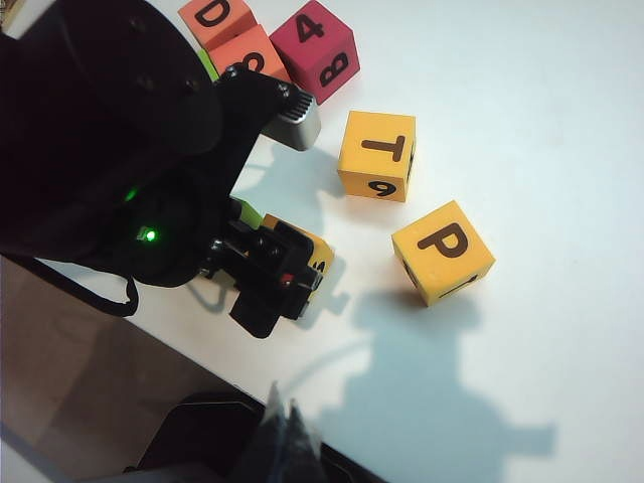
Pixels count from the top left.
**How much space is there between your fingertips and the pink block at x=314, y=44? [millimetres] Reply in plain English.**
Distance from the claw tips to the pink block at x=314, y=44 is estimated at 336 millimeters.

